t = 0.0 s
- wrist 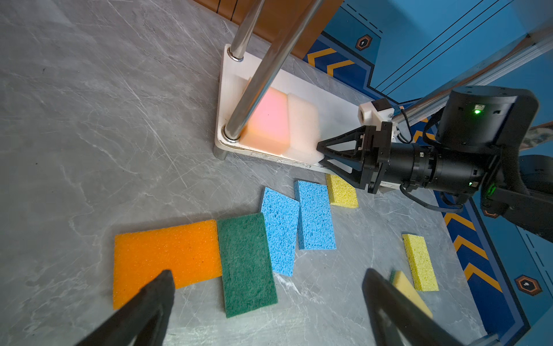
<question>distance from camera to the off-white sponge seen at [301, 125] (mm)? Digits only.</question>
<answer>329</answer>
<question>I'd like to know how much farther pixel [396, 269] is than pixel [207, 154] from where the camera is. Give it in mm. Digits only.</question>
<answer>127</answer>
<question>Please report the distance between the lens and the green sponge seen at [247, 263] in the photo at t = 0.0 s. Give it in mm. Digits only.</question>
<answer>270</answer>
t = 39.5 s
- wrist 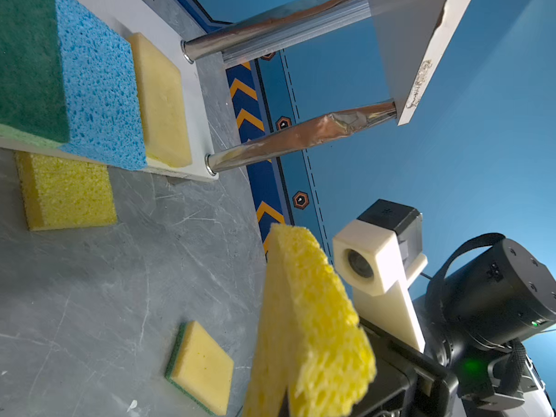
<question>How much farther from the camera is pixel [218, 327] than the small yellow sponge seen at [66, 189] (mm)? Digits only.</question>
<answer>210</answer>
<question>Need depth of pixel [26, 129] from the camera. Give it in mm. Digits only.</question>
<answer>205</answer>
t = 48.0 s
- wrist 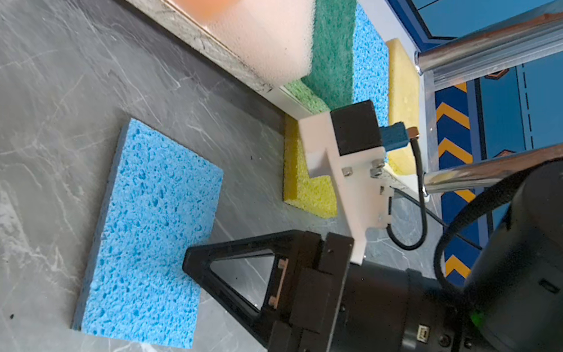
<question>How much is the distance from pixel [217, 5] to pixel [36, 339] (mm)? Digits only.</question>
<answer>187</answer>
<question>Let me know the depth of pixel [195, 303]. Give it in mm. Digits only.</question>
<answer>241</answer>
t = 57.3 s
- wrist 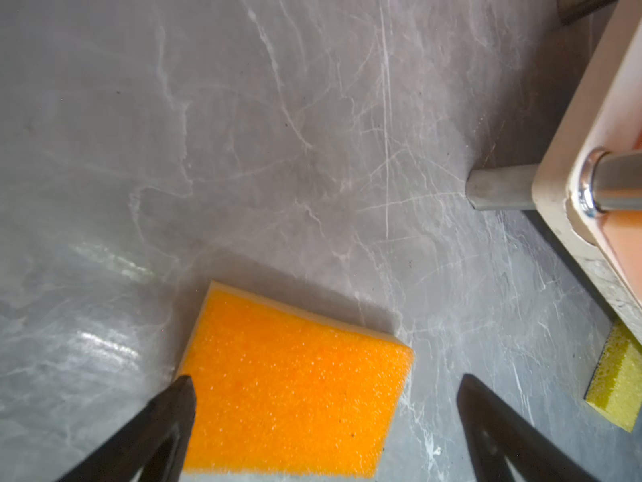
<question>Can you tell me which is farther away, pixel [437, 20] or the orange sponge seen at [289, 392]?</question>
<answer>pixel [437, 20]</answer>
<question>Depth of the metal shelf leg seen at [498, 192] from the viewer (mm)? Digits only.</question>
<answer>162</answer>
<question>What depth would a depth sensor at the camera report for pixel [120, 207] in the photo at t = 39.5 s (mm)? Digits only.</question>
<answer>376</answer>
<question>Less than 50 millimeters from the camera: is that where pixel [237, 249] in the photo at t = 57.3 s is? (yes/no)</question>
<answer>No</answer>
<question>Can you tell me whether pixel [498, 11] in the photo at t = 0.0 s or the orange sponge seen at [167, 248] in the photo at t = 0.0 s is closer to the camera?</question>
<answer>orange sponge seen at [167, 248] in the photo at t = 0.0 s</answer>
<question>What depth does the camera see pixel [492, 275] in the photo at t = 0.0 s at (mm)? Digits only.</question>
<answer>595</answer>
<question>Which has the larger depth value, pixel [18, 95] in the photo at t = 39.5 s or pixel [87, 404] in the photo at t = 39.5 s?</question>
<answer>pixel [87, 404] in the photo at t = 39.5 s</answer>
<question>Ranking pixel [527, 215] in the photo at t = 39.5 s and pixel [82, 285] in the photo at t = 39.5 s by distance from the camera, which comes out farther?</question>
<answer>pixel [527, 215] in the photo at t = 39.5 s</answer>
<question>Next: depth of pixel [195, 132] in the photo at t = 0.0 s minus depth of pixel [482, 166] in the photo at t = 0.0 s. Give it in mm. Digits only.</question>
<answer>93</answer>
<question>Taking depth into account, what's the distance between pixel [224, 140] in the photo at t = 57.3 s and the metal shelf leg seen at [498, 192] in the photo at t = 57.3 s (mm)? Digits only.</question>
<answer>158</answer>
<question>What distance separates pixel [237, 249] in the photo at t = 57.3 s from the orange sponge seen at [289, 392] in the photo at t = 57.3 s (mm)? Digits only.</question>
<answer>68</answer>
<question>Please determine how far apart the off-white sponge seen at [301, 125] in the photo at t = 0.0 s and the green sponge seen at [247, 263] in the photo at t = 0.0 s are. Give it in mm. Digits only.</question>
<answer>218</answer>
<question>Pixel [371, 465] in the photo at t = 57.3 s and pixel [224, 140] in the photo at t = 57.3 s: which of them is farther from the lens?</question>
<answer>pixel [371, 465] in the photo at t = 57.3 s</answer>
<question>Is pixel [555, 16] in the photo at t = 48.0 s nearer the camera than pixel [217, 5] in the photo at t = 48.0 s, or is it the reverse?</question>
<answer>pixel [217, 5] in the photo at t = 48.0 s</answer>
